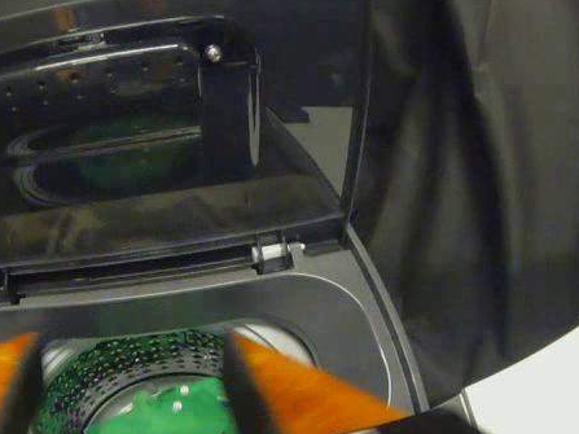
1. In the actual world, the raised glossy lid seen at (x=106, y=130) is how far from the surface at (x=124, y=224)? Use millimeters.
95
2. quick check: the surface at (x=364, y=91) or the surface at (x=102, y=130) closer to cam?
surface at (x=102, y=130)
3. Is the surface at (x=87, y=210) or is the raised glossy lid seen at (x=106, y=130) the farther one from the camera?
surface at (x=87, y=210)
4. Tell me how far into the scene the surface at (x=158, y=113) sits, measured from the camera. Use millimeters.
240
